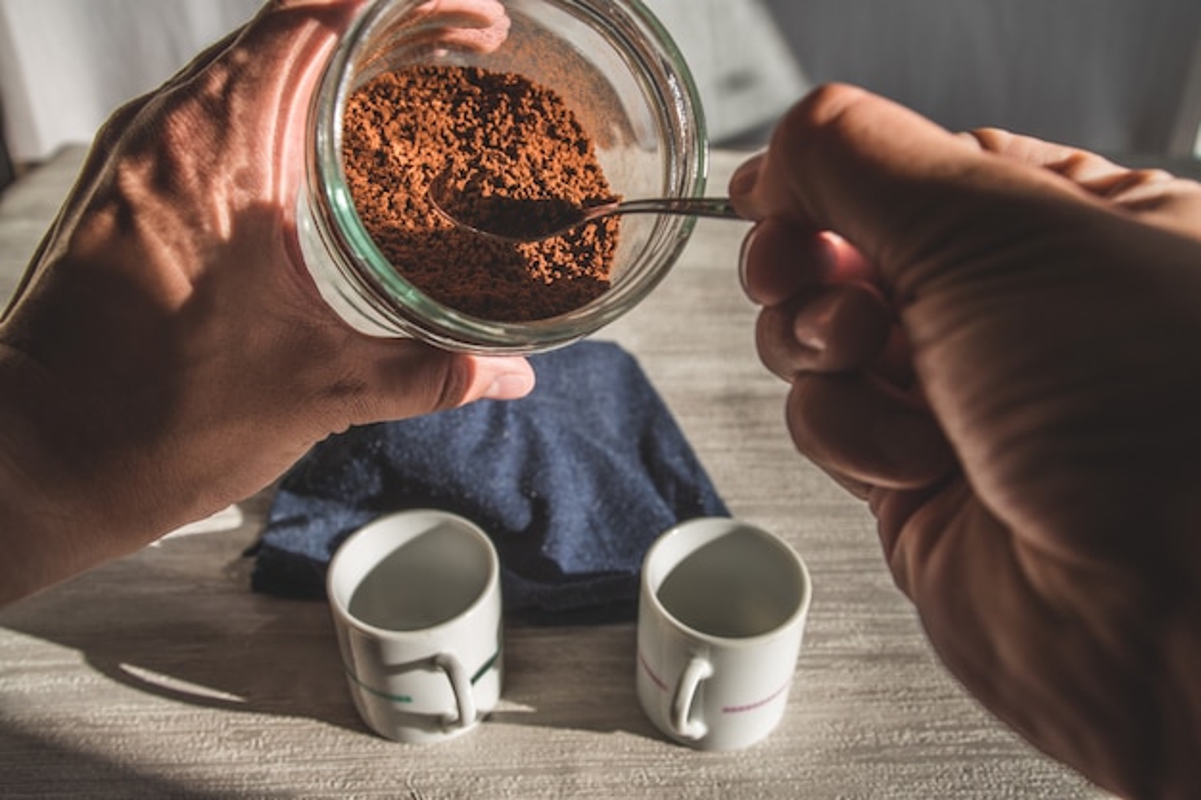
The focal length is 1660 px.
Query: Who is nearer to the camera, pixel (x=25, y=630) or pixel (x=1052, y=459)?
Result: pixel (x=1052, y=459)
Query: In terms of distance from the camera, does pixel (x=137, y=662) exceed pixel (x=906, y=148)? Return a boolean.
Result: true
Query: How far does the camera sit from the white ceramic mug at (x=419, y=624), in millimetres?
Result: roughly 574 mm
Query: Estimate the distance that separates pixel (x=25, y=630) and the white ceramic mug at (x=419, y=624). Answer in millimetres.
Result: roughly 136 mm
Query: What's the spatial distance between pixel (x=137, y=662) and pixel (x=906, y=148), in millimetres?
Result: roughly 313 mm
